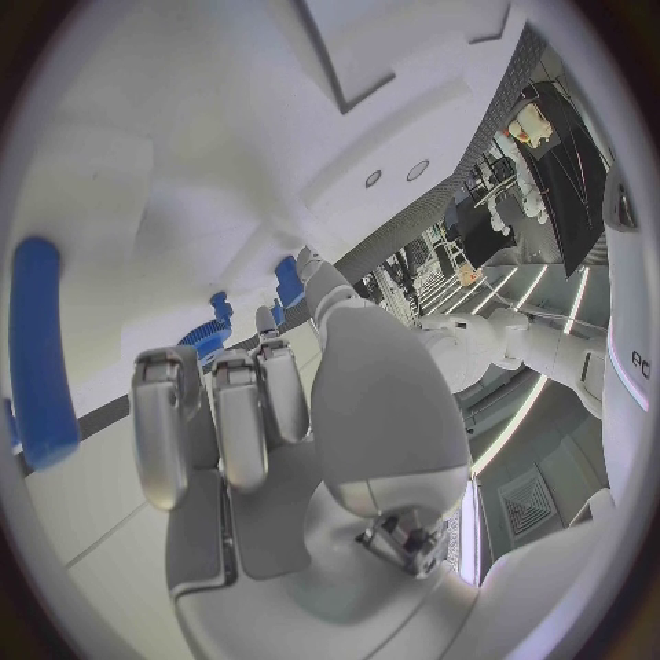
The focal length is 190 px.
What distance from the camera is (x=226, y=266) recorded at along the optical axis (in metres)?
0.105

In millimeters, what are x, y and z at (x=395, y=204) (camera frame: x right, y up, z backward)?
(75, 105, -169)

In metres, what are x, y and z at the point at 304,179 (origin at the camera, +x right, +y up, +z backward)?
(-0.009, 0.059, -0.079)

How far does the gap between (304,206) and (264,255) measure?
0.041 metres

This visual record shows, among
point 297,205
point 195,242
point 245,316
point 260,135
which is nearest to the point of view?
point 260,135

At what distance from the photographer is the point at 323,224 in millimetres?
132

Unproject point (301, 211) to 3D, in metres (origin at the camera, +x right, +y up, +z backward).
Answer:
(-0.013, 0.057, -0.103)

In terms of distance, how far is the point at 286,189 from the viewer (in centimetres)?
8.0

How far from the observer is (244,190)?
2.57 inches

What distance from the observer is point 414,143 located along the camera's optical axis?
85 millimetres

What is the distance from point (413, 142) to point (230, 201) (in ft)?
0.350

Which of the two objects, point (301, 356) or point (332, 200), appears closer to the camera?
point (332, 200)

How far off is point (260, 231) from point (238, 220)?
20 millimetres

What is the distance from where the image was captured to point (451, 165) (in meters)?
0.140

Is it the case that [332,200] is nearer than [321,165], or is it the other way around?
[321,165]

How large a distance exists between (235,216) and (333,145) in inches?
2.04

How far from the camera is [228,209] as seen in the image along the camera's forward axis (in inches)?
2.72

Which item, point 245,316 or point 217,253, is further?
point 245,316

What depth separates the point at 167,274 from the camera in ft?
0.234

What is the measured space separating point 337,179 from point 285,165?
0.119 feet

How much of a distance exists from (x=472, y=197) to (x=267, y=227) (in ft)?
10.315

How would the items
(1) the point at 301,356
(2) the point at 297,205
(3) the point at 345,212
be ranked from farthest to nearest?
(1) the point at 301,356 → (3) the point at 345,212 → (2) the point at 297,205

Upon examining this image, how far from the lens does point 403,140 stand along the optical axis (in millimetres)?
80
